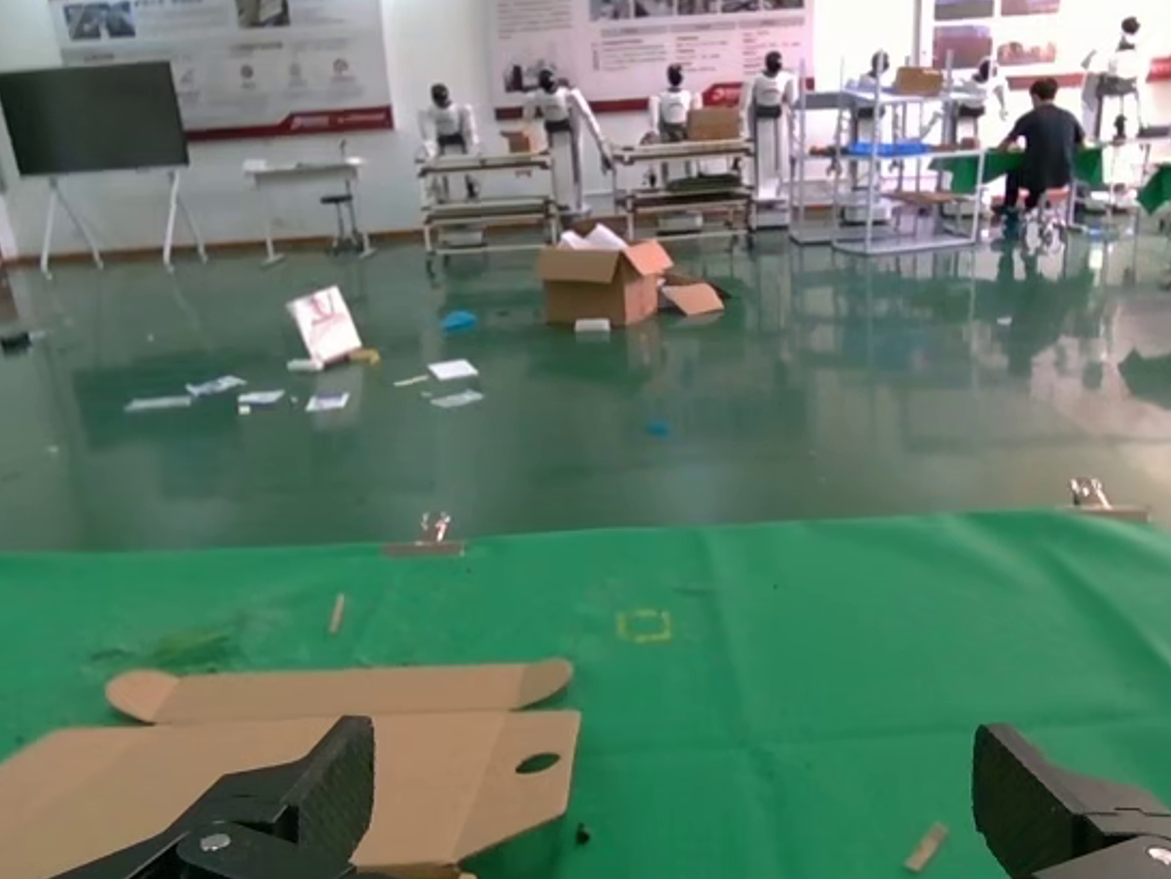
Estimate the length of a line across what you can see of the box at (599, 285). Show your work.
Physical size: about 58.7 cm
Edge pixels: (545, 288), (656, 282)
Size in pixels = sqrt((656 - 545)^2 + (288 - 282)^2) = 111 px
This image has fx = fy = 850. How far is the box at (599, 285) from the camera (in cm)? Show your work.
Depth = focal length * physical size / size in pixels = 850 * 58.7 / 111 = 449.5 cm
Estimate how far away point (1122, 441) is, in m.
2.97
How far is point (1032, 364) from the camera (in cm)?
382.2
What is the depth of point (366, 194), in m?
6.49
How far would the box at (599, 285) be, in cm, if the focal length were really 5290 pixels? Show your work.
Depth = focal length * physical size / size in pixels = 5290 * 58.7 / 111 = 2797.5 cm
